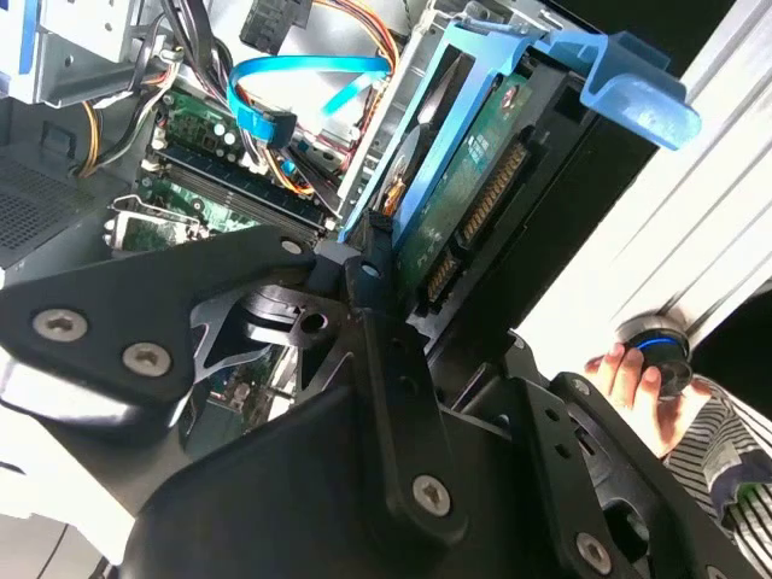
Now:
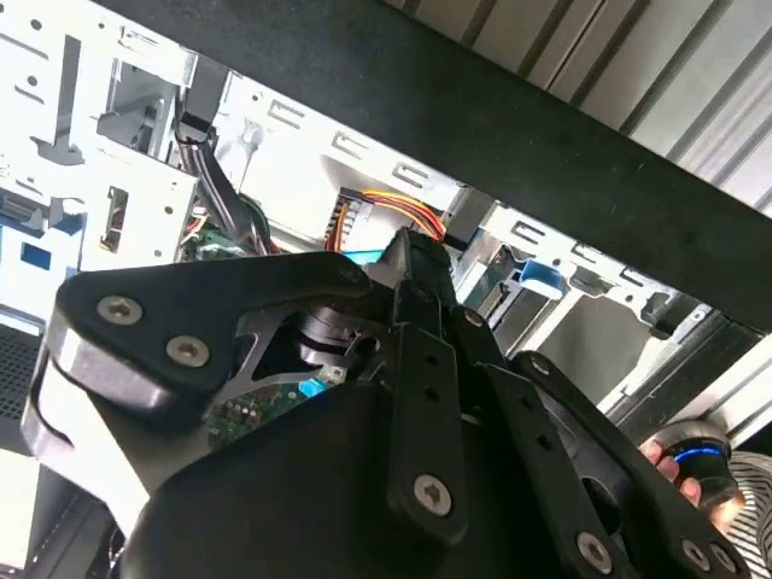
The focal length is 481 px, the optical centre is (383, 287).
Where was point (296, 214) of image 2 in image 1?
[264, 80]
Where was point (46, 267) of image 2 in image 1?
[1, 1]
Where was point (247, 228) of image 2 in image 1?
[207, 30]
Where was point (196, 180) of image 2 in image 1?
out of view
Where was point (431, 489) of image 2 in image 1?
on the gripper
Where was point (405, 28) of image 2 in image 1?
out of view
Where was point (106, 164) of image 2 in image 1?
out of view
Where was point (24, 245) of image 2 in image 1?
out of view
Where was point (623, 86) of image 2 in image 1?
out of view
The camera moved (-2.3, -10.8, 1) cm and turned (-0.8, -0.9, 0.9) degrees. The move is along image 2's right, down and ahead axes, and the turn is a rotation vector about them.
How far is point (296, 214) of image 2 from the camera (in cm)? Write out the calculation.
Same point in image 1: (264, 80)
Lens distortion: small
With the camera's turn undone = (264, 80) rotated by (0.8, 0.9, -0.9) degrees = (268, 75)
Shift in y = 75 - 214 = -139 px
Pixels from centre = 75 - 287 = -212 px
Depth = (focal length × move down - pixels from centre × move ahead) / shift = (481 × (-10.8) - (-212) × 1) / (-139) = (-5194.8 - (-212)) / (-139) = -4982.8 / (-139) = 35.8 cm
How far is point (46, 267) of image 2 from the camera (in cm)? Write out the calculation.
Same point in image 1: (1, 1)
Lens distortion: small
With the camera's turn undone = (1, 1) rotated by (0.8, 0.9, -0.9) degrees = (6, 1)
Shift in y = 1 - 267 = -266 px
Pixels from centre = 1 - 287 = -286 px
Depth = (focal length × move down - pixels from centre × move ahead) / shift = (481 × (-10.8) - (-286) × 1) / (-266) = (-5194.8 - (-286)) / (-266) = -4908.8 / (-266) = 18.5 cm
